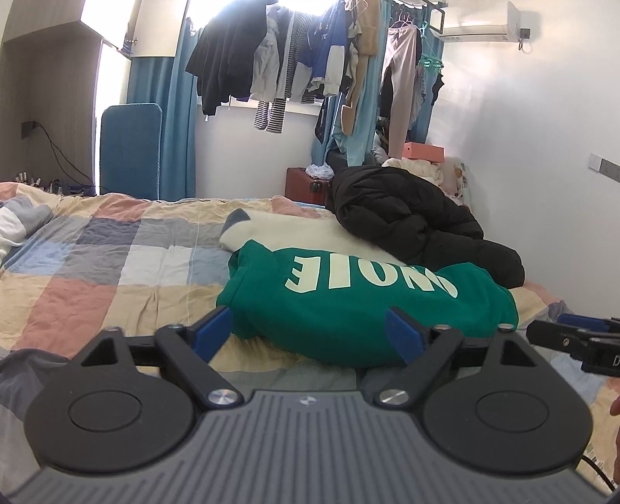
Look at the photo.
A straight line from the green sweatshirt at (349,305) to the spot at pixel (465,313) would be 17 centimetres long.
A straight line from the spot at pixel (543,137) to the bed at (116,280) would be 223 centimetres long.
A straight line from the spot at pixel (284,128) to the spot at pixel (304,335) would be 242 centimetres long.
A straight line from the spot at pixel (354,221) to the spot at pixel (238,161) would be 200 centimetres long.
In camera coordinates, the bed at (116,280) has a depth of 55 centimetres.
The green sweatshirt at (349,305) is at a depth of 41 centimetres.
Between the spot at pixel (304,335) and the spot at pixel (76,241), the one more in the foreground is the spot at pixel (304,335).
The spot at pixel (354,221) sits 75 centimetres from the camera.
